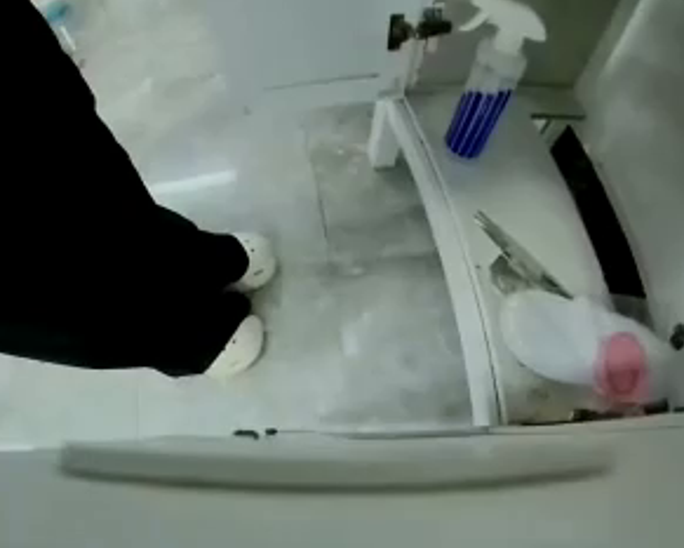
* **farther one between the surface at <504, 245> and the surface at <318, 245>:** The surface at <318, 245>
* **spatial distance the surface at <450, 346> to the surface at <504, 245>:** 9.4 inches
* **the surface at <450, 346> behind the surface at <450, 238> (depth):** 6.1 inches
